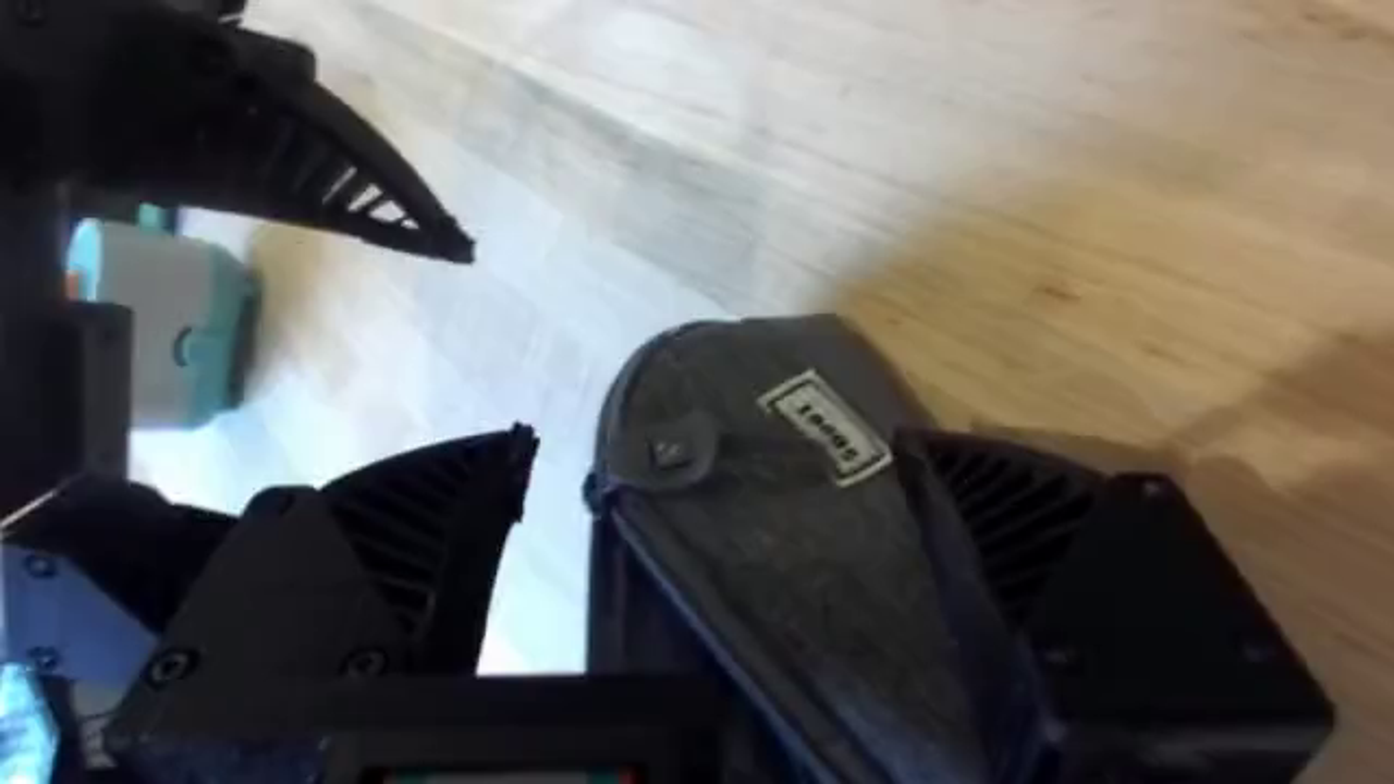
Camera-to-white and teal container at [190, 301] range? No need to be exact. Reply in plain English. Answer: In camera coordinates, the white and teal container at [190, 301] has a depth of 0.52 metres.
